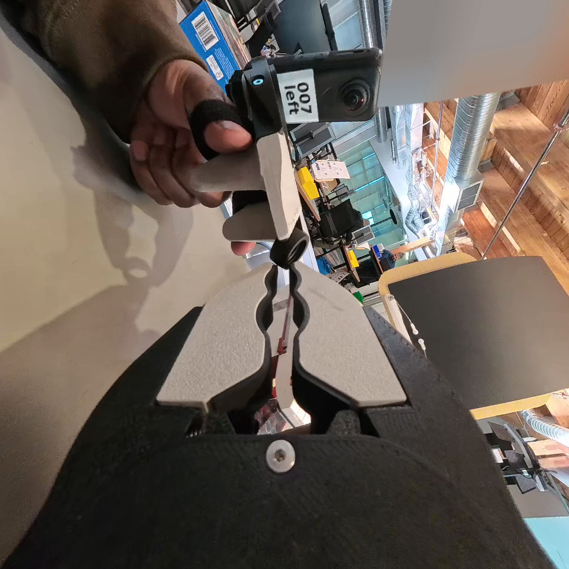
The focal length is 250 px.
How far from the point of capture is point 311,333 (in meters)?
0.084

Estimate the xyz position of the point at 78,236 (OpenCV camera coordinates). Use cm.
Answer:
(-12.5, -2.9, 15.4)

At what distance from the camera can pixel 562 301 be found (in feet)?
1.832

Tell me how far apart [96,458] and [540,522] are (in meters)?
7.518

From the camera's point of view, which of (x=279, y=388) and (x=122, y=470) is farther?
(x=279, y=388)

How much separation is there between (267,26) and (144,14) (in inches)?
141.54

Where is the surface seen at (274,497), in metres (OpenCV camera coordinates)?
(-0.002, 0.038, 0.045)

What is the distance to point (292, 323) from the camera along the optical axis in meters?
0.231

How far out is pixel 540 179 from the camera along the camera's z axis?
2.913 metres

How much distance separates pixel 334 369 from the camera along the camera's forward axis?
0.235ft

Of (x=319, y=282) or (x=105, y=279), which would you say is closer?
(x=319, y=282)

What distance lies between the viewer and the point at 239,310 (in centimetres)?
9.4

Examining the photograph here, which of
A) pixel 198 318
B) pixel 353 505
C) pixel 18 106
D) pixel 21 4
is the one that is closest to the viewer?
pixel 353 505

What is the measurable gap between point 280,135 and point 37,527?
0.513ft

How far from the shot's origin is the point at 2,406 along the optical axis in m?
0.102

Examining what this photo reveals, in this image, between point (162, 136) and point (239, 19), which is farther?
point (239, 19)

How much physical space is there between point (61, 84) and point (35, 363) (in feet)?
0.647

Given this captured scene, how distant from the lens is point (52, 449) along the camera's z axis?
111 mm

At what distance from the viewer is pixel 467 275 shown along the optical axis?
0.581 m

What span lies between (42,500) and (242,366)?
4.35 inches

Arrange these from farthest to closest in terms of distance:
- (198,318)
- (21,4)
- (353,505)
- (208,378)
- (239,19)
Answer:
(239,19), (21,4), (198,318), (208,378), (353,505)

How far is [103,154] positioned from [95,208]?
53 mm

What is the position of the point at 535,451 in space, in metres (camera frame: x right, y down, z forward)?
(4.385, 2.911, 4.407)
